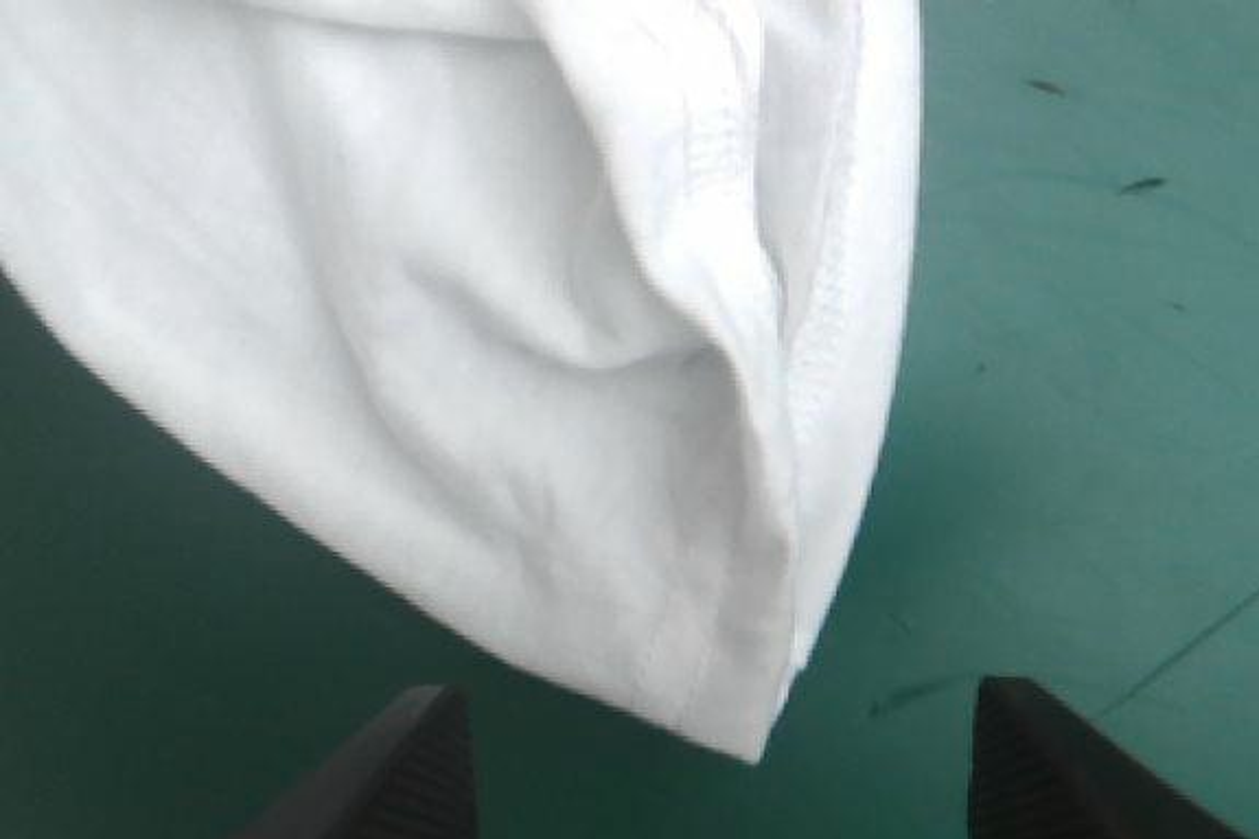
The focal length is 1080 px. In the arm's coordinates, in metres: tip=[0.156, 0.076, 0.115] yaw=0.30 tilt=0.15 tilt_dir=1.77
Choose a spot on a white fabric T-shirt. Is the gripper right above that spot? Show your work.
White fabric T-shirt: pixel (517, 285)
Going straight down, the gripper lands at: (704, 651)
Gap right in the picture ≈ -0.026 m
Gap up in the picture ≈ 0.051 m
Picture right, in the arm's axes = (cos(yaw), sin(yaw)) = (cos(0.30), sin(0.30)) = (0.955, 0.296)
Picture up, in the arm's axes = (-sin(yaw), cos(yaw)) = (-0.296, 0.955)
Move = gap right × picture right + gap up × picture up = -0.026 × (0.955, 0.296) + 0.051 × (-0.296, 0.955) = (-0.040, 0.041) m
New position = tip + move = (0.156, 0.076) + (-0.040, 0.041) = (0.116, 0.117) m
Distance to move = √((-0.040)² + 0.041²) = 0.057 m
Lined up (within 0.02 m)? 0.057 ≥ 0.02, so no
